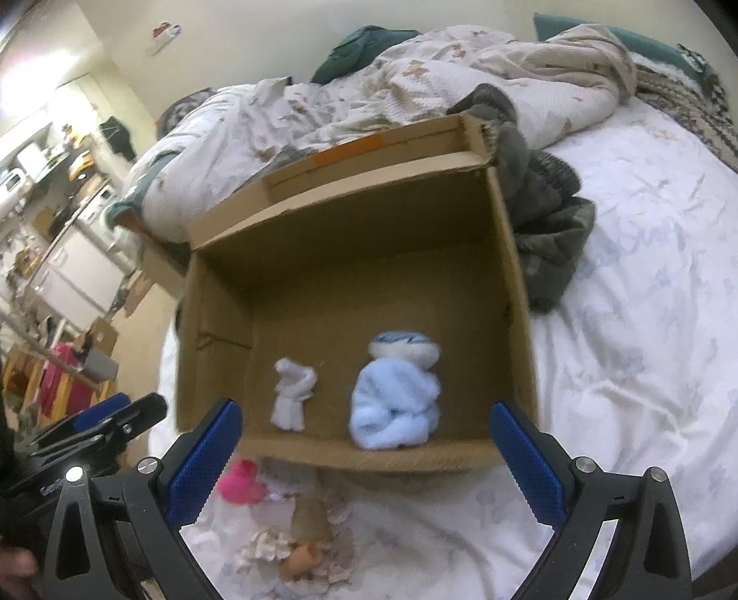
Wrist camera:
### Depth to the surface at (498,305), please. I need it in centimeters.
I'd estimate 24.6 centimeters.

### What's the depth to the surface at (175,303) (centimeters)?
The surface at (175,303) sits about 147.0 centimeters away.

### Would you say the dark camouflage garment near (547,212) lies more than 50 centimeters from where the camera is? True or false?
false

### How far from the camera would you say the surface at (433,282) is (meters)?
Its depth is about 0.277 meters.

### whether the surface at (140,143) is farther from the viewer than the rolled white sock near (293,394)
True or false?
true

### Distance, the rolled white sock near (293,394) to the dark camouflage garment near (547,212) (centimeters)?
Around 30.1 centimeters.

